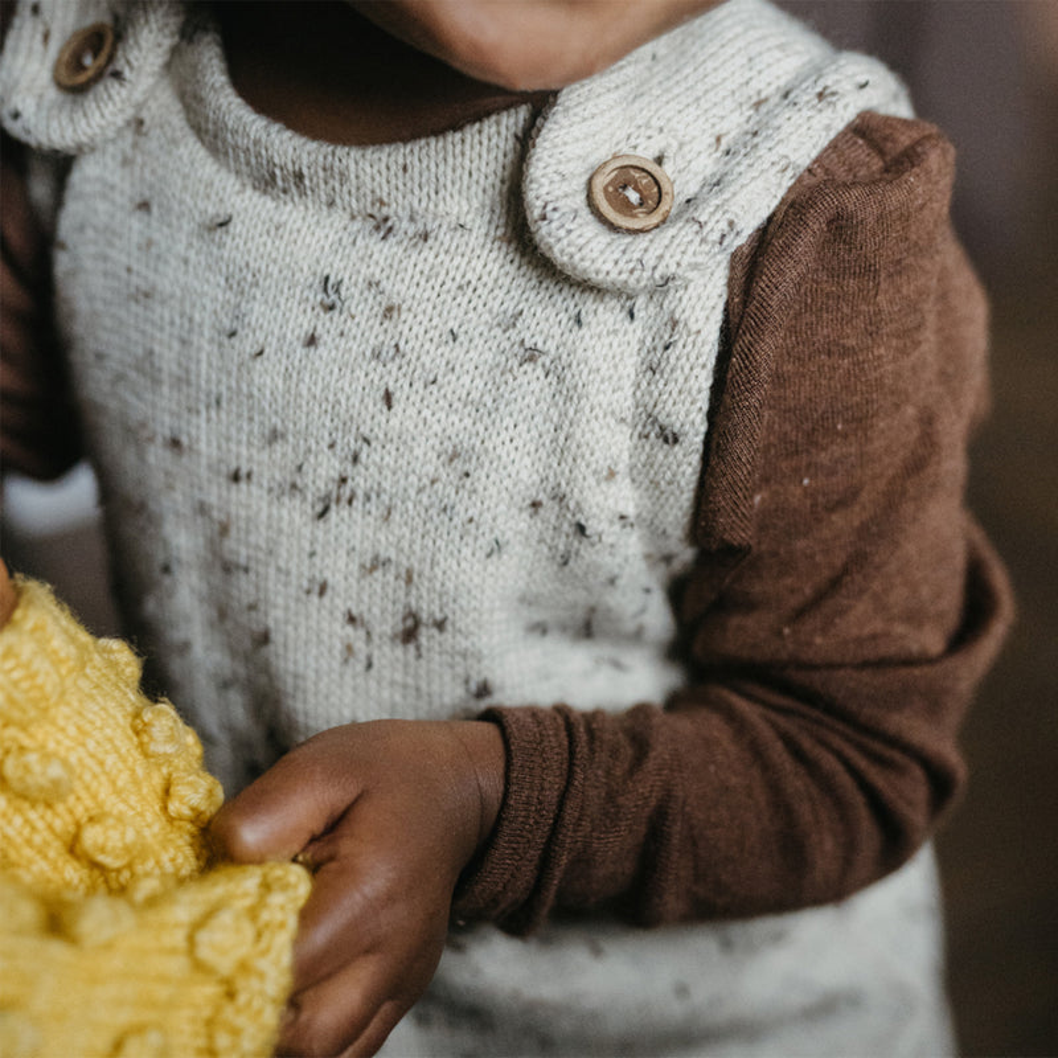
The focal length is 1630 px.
Query: From this photo, how wide is the wooden button at 630,193?
Result: 21 millimeters
